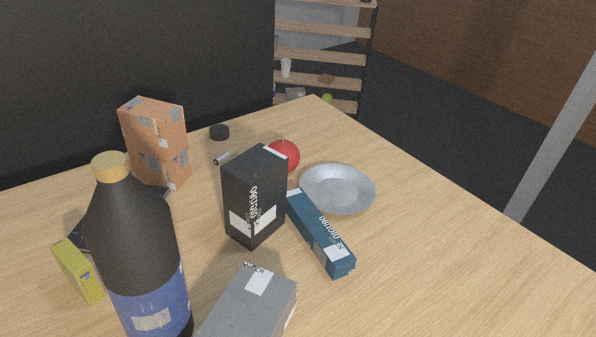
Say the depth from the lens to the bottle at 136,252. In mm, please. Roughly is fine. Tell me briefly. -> Estimated at 372 millimetres.
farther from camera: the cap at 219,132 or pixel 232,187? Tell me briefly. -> The cap at 219,132.
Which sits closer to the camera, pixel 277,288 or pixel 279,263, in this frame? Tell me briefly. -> Pixel 277,288 is nearer.
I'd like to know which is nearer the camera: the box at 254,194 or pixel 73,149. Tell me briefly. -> The box at 254,194 is in front.
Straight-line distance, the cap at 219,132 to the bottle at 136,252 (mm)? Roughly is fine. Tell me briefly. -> I'd say 571 millimetres.
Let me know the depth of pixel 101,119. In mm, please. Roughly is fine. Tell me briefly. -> Around 1022 millimetres.
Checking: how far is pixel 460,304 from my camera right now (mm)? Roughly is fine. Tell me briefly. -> Maybe 605 millimetres.
